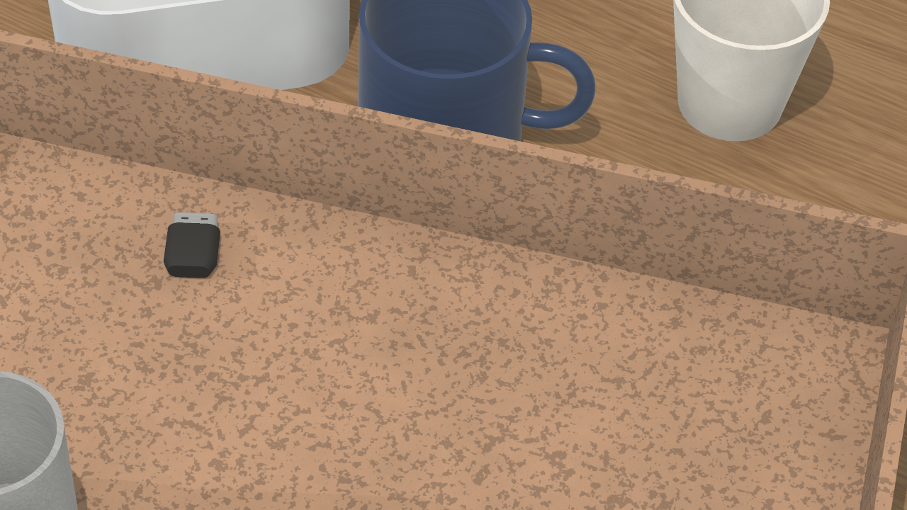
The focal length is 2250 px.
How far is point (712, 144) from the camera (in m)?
1.22
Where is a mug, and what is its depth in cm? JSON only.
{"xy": [458, 51], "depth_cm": 123.3}
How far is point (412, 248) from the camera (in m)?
1.16
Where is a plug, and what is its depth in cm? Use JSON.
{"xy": [192, 245], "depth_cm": 114.5}
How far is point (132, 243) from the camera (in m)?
1.16
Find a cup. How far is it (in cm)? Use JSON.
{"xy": [738, 74], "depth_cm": 117.3}
